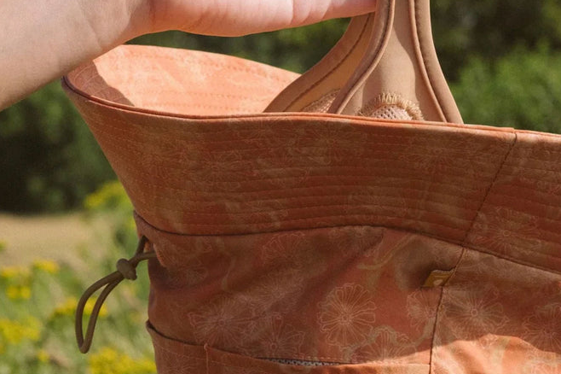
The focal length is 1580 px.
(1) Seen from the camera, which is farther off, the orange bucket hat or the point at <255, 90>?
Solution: The point at <255, 90>
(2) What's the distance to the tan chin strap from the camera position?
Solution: 748 mm
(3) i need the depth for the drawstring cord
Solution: 778 mm
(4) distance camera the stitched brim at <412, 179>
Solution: 653 mm
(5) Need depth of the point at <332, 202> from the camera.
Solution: 668 mm
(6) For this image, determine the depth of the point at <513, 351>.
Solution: 674 mm
